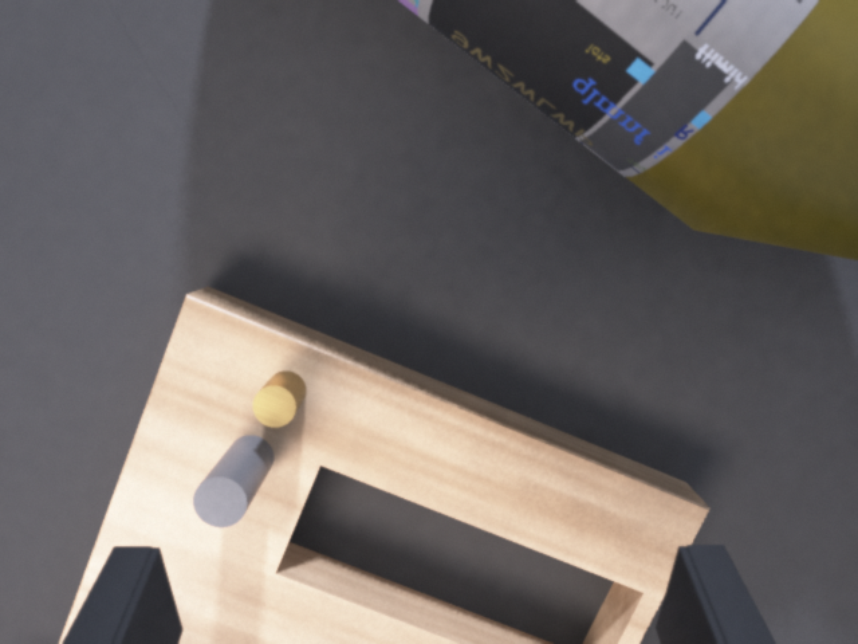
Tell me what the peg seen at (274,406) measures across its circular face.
9 mm
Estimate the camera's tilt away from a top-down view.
10°
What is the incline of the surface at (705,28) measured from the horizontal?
22°
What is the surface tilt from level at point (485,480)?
0°
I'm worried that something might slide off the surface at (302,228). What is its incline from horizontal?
0°
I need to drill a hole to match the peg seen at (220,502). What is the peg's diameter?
11 mm
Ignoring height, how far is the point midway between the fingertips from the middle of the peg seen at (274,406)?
35 mm
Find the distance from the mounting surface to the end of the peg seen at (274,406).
13 mm
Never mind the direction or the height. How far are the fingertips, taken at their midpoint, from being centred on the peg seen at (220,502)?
40 mm
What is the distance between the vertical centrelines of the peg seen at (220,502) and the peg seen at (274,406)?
18 mm
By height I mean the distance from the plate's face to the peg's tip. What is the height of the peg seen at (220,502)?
25 mm
